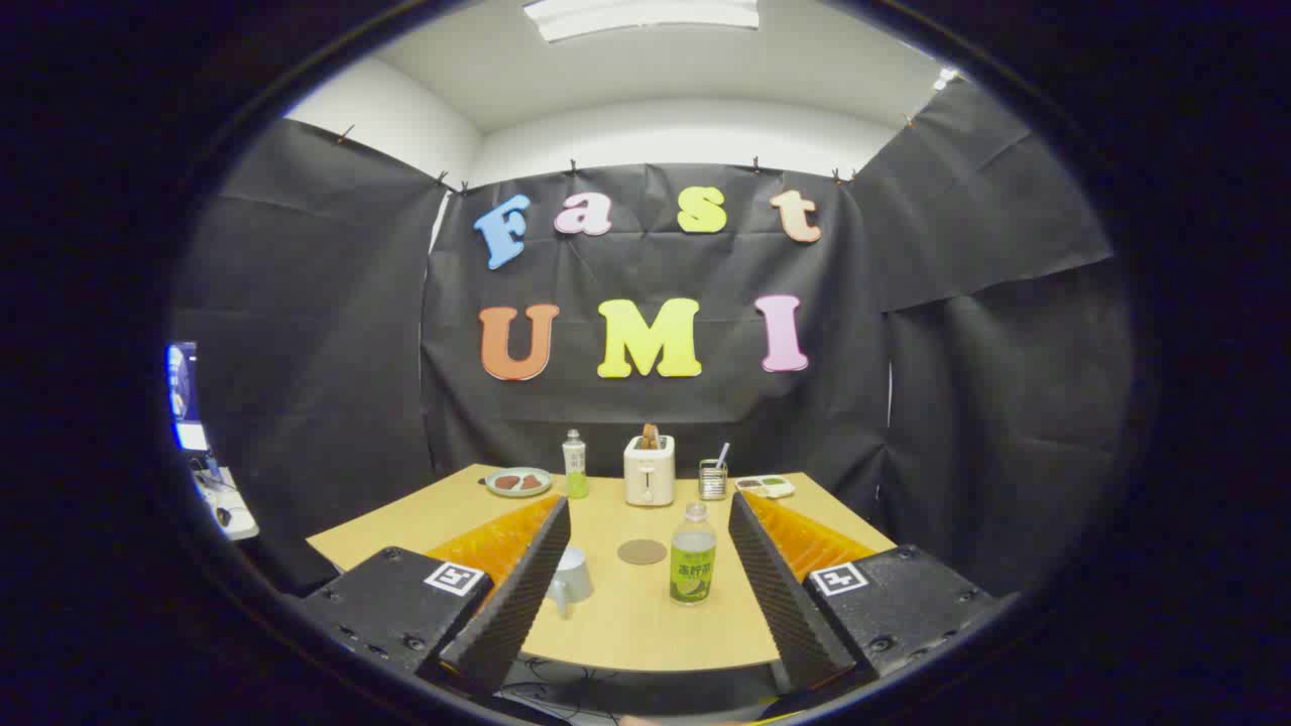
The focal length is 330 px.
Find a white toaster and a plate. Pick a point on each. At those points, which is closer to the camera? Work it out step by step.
White toaster: at (648, 469), depth ≈ 75.3 cm
Plate: at (518, 483), depth ≈ 83.5 cm
Compare the depths: 75.3 < 83.5
Answer: white toaster
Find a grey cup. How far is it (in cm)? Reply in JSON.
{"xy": [571, 581], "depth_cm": 36.2}
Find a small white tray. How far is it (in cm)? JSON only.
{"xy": [766, 486], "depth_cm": 81.4}
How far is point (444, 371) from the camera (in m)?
1.090
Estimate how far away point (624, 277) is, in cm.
112.8
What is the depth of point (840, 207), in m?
1.035
